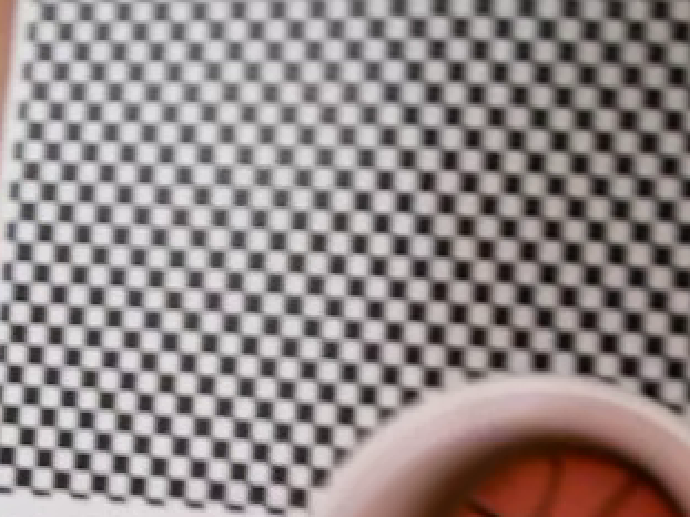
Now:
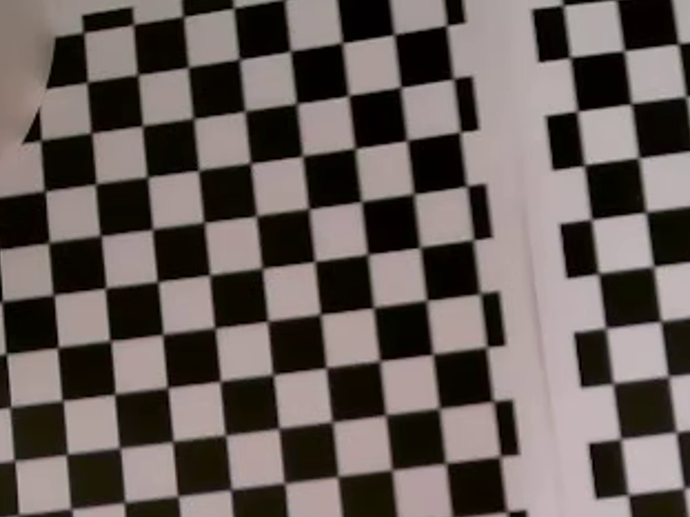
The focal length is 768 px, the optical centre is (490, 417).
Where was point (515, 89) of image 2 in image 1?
out of view
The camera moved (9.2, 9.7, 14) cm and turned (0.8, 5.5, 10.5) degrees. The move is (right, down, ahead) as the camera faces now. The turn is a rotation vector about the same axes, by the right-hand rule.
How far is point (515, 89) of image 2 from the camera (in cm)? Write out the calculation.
In image 1: out of view, so can't triangulate
Depth ≈ 9.7 cm
